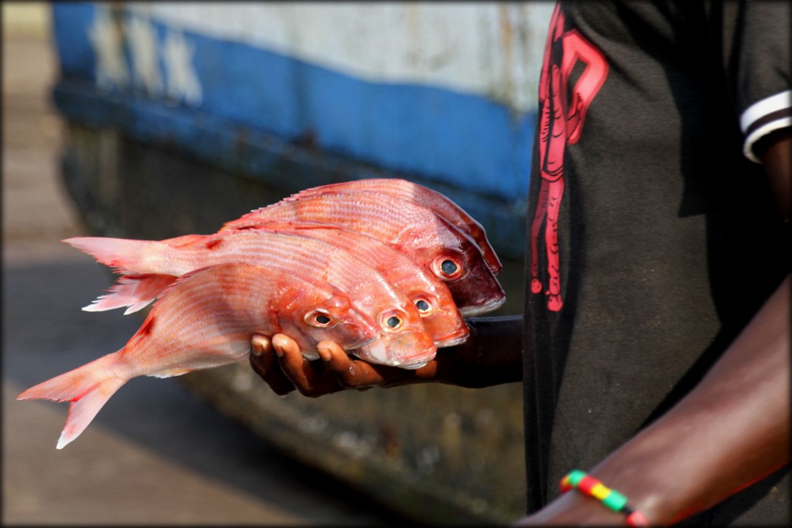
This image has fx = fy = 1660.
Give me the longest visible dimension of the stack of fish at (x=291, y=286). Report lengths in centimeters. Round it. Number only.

42

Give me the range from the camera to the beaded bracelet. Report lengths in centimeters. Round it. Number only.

105

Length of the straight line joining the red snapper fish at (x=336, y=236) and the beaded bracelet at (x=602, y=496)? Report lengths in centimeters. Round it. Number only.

41

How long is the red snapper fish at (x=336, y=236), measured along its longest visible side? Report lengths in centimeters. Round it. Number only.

27

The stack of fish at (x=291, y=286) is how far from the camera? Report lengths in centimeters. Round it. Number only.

138

